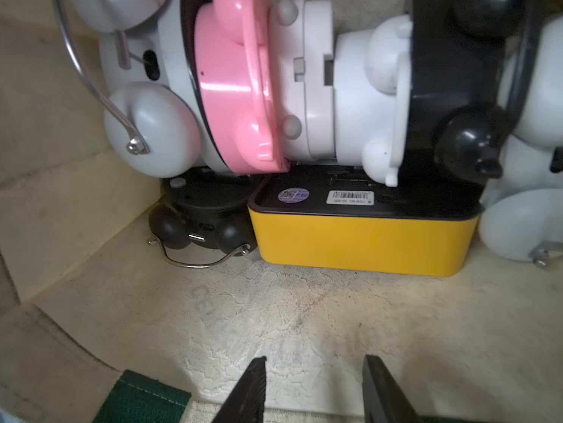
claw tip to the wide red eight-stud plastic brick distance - not in frame
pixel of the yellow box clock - [361, 237]
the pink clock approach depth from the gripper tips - 6 cm
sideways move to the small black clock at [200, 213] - left 8 cm
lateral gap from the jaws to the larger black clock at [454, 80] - right 5 cm
